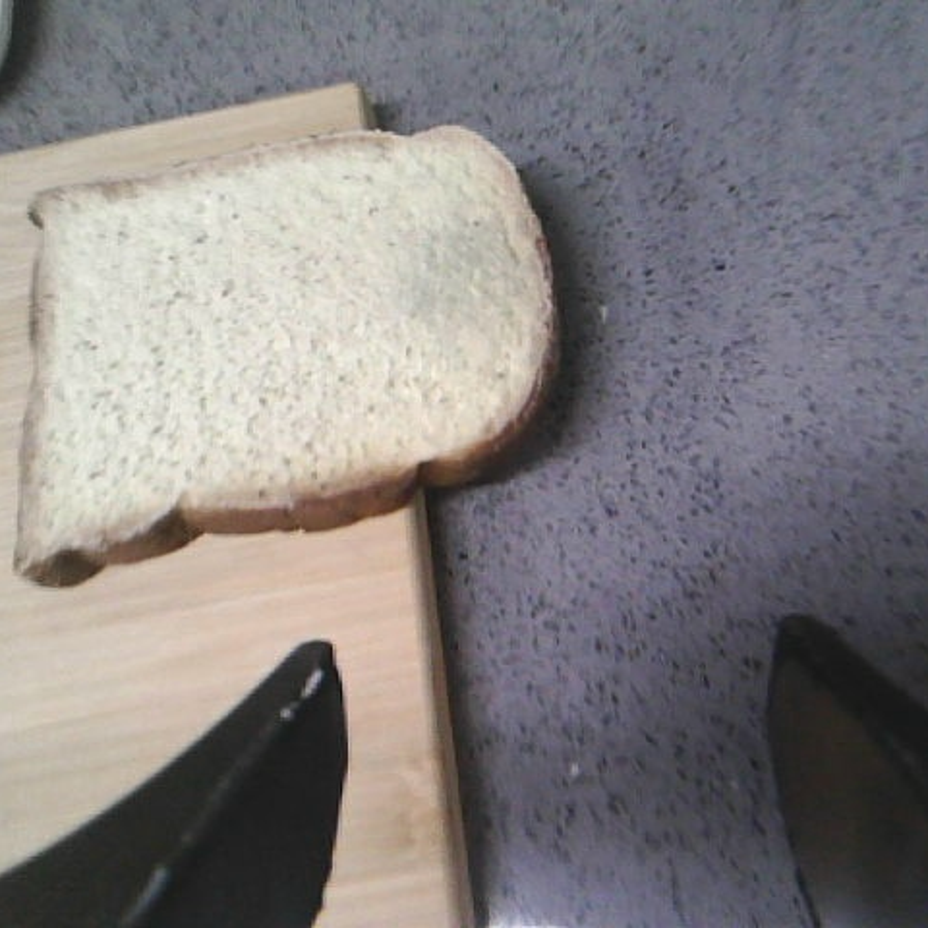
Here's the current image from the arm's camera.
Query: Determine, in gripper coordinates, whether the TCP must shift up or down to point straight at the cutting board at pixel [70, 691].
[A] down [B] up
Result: [A] down
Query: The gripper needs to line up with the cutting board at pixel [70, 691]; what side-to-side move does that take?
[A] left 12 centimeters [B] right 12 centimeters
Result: [A] left 12 centimeters
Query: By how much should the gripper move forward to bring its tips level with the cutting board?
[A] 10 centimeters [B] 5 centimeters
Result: [A] 10 centimeters
